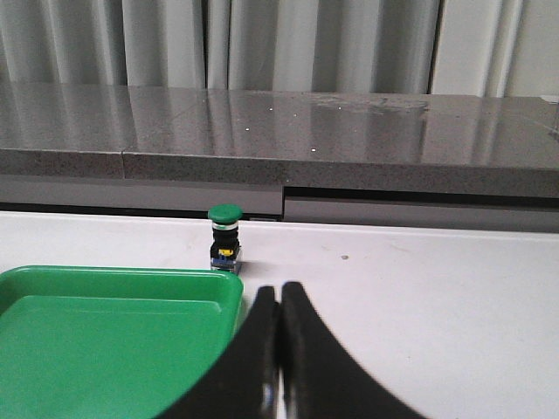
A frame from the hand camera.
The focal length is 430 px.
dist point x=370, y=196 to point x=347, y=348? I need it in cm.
27.2 centimeters
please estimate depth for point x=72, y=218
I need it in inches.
24.4 inches
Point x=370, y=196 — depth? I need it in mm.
609 millimeters
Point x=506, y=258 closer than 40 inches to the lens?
yep
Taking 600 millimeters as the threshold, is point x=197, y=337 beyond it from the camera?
nope
